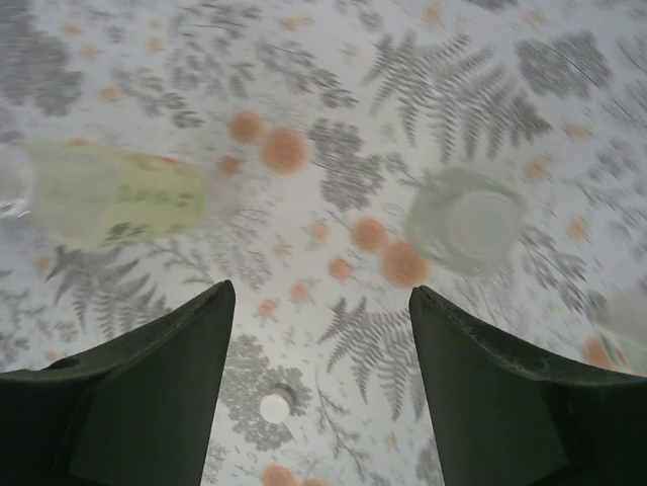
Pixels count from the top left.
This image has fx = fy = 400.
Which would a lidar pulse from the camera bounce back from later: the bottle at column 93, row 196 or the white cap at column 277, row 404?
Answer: The white cap.
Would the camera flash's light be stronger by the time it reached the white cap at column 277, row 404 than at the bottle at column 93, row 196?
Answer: No.
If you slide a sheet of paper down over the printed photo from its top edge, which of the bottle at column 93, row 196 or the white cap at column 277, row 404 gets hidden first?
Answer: The bottle.
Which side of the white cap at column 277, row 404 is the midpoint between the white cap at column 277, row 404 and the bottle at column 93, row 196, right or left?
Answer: Left.
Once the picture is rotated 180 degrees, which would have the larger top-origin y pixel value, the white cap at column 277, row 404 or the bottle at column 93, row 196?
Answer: The bottle.
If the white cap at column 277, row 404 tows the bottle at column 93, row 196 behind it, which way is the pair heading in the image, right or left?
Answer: Right.
